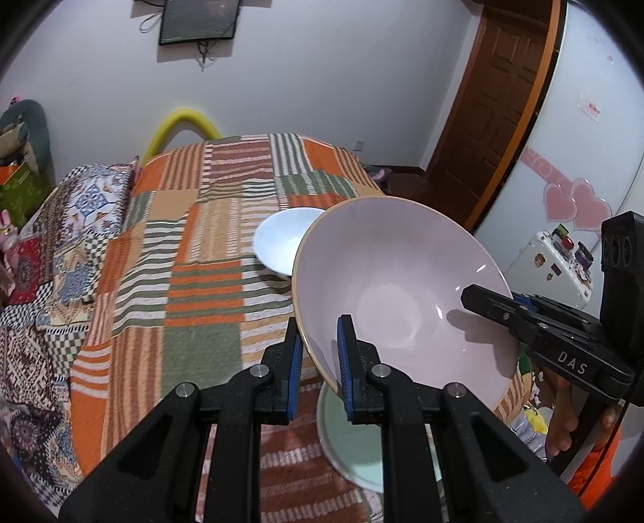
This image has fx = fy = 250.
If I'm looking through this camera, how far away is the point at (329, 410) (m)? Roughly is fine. about 0.22 meters
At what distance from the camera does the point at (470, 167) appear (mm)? about 1769 millimeters
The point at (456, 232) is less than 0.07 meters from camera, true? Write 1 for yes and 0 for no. 0
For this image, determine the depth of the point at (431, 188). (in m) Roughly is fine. about 2.20 meters
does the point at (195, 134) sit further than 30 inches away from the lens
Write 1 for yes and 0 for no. 1
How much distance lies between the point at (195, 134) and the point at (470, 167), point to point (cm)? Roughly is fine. about 211 centimeters
